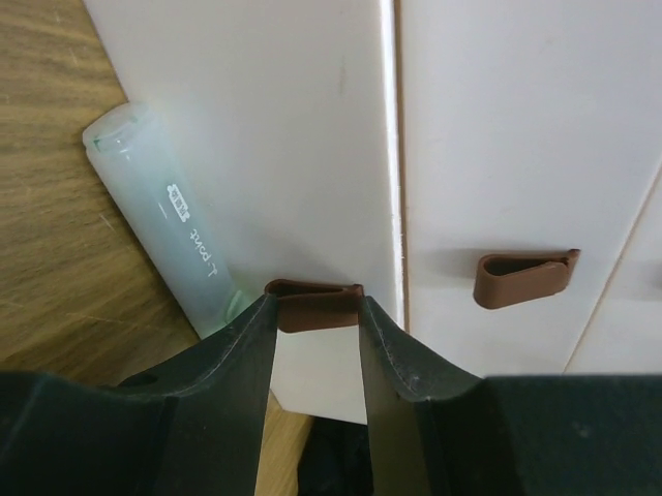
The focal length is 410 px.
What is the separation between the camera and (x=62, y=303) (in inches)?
3.96

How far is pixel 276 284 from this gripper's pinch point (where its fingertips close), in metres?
0.017

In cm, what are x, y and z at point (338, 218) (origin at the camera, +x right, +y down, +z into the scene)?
(0.2, -1.1, 12.9)

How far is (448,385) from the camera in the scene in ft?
0.230

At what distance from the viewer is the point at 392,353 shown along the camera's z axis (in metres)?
0.090

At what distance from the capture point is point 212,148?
0.120 m

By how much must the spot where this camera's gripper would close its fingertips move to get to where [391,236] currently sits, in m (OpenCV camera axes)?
(0.025, -0.024, -0.020)

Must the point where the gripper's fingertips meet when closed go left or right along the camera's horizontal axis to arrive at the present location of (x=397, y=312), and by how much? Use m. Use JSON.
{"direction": "right", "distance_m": 0.031}

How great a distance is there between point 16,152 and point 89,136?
0.016 meters

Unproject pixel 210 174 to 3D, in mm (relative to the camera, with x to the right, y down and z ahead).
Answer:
(-39, -25, 127)

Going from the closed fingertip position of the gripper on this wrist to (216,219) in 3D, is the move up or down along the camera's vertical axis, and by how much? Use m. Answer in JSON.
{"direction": "up", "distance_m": 0.030}

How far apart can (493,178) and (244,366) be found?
98 mm

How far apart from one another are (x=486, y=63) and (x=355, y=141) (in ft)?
0.142

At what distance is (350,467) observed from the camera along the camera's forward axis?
28.4 cm

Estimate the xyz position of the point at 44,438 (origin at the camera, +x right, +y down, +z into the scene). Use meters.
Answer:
(-0.025, 0.016, 0.035)

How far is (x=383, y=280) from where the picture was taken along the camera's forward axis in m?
0.144

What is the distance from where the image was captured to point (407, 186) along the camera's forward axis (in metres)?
0.144

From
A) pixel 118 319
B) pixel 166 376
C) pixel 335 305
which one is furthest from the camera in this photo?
pixel 335 305

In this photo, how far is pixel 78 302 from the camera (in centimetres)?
10.5

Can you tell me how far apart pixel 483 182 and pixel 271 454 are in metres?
0.201

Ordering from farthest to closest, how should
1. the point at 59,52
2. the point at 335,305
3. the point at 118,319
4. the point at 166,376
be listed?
the point at 335,305 → the point at 118,319 → the point at 59,52 → the point at 166,376

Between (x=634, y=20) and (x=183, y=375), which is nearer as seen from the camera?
(x=183, y=375)

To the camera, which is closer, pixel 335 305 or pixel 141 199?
pixel 141 199

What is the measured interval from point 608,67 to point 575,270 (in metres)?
0.075

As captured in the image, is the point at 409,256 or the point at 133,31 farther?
the point at 409,256

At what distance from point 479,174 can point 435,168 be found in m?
0.014

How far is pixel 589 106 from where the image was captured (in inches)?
4.46
